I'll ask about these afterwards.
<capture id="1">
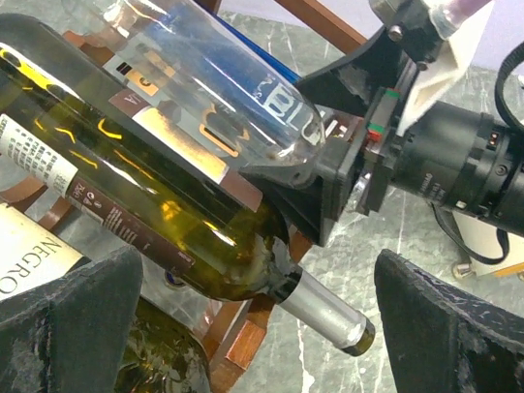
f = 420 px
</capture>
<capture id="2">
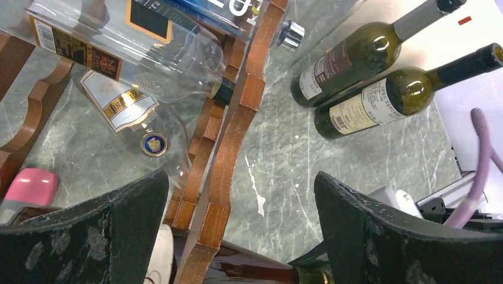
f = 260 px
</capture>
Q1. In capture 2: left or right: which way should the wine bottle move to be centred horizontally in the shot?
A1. left

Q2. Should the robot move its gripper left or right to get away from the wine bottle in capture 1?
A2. right

